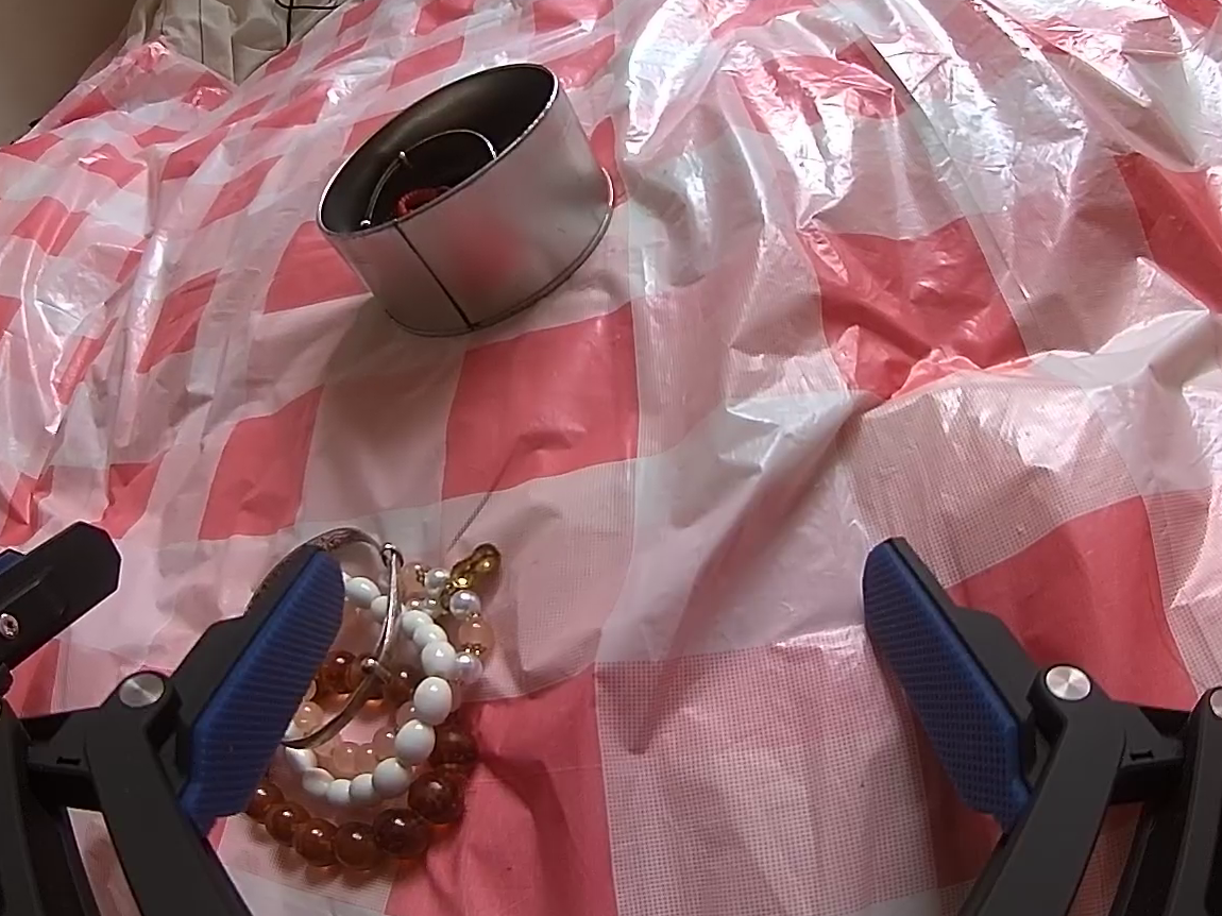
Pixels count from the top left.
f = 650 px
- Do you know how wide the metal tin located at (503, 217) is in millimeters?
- 89mm
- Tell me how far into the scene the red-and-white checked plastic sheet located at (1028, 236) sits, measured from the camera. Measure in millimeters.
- 152mm
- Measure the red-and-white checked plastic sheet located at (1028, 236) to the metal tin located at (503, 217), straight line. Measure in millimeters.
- 155mm
